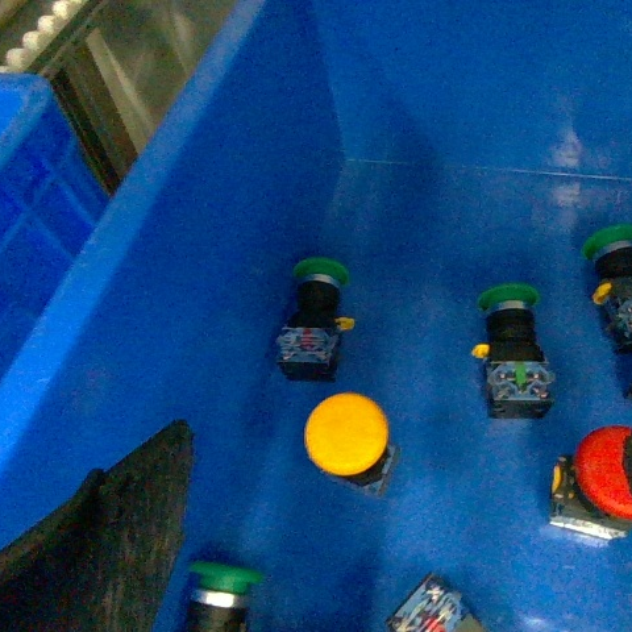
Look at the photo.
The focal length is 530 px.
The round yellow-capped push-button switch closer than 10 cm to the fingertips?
no

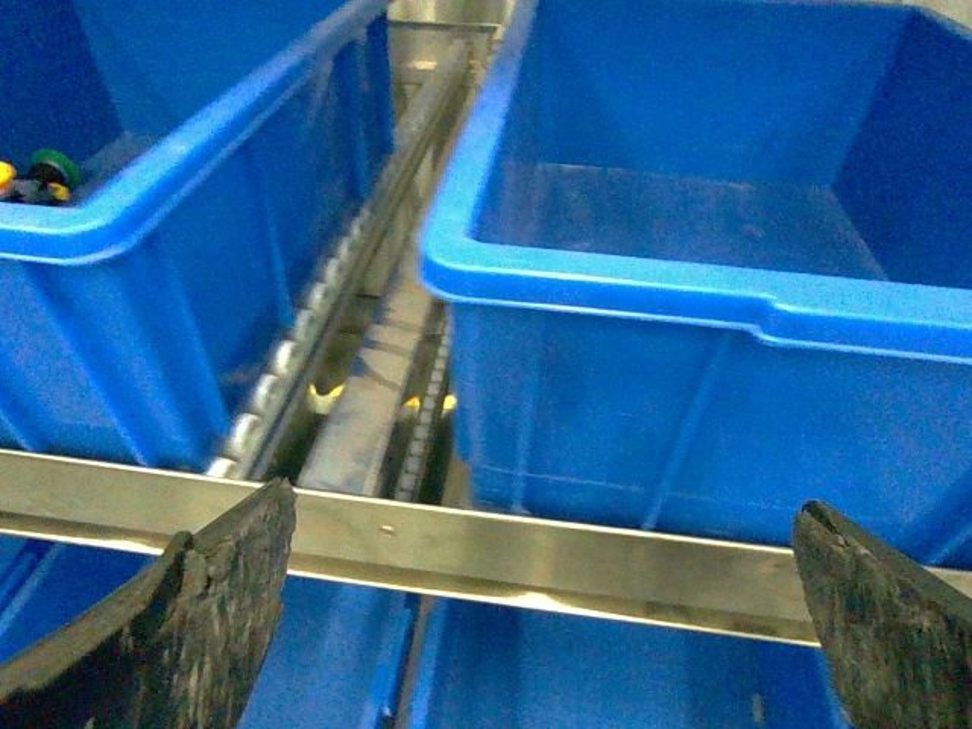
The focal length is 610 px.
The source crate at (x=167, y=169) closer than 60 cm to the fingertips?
yes

